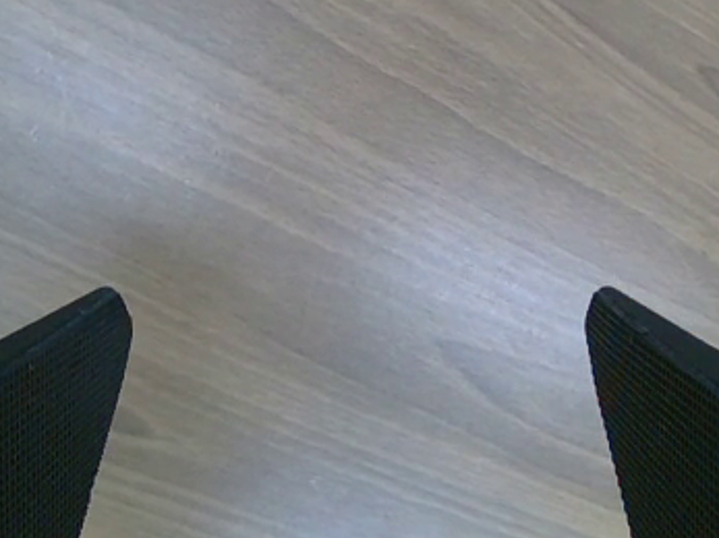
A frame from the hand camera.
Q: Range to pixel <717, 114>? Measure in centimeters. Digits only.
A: 32.6
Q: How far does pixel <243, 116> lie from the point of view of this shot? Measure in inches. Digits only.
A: 10.9
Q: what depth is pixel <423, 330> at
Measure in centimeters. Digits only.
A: 29.9
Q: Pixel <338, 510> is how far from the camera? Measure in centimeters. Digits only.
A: 29.6
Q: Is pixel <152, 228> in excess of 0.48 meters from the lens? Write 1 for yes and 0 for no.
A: 0
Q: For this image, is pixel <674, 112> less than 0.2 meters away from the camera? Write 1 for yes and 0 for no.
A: 0
